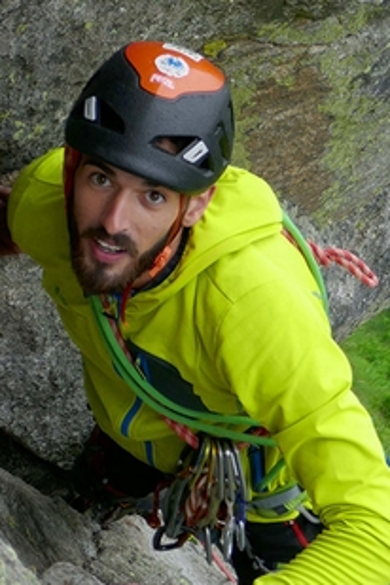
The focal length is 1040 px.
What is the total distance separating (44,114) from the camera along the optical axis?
4.99 metres

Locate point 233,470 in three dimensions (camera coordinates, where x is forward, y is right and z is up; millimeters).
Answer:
(4216, 154, -706)

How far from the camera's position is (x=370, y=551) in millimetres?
3594

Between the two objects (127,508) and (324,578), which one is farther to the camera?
(127,508)

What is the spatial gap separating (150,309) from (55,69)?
1466 mm

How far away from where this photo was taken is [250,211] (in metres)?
4.11

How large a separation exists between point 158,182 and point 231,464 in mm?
1209

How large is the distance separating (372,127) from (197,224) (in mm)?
3453

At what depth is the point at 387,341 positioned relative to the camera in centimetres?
1135

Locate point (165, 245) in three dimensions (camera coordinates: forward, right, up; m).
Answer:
(3.86, -0.11, 0.18)

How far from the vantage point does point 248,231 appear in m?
3.96

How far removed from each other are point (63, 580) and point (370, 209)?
484cm

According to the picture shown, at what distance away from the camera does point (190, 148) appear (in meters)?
3.79

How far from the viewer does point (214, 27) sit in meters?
5.49

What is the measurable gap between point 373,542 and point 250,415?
2.04 feet

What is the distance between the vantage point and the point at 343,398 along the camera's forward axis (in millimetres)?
3576

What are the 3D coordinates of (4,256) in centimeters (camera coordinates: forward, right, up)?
(558, -102, 19)

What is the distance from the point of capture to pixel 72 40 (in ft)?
15.6

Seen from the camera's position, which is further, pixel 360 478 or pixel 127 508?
pixel 127 508

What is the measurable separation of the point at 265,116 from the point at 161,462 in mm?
2492

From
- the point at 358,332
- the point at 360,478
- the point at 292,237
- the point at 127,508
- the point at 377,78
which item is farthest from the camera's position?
the point at 358,332

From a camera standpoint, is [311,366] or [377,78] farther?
[377,78]

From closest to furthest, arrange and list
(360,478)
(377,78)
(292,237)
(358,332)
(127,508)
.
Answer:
(360,478) < (292,237) < (127,508) < (377,78) < (358,332)
